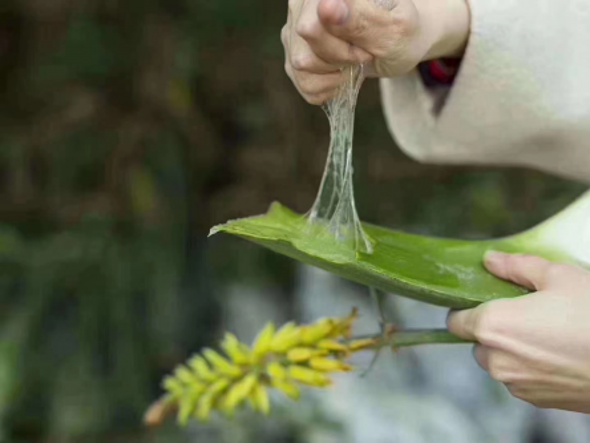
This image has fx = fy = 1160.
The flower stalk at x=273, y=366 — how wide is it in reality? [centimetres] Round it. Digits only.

5

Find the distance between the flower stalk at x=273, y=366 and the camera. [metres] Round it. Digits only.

0.79

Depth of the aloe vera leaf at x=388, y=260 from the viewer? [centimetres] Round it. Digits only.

71

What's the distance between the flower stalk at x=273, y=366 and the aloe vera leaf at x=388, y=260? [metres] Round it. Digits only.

0.13

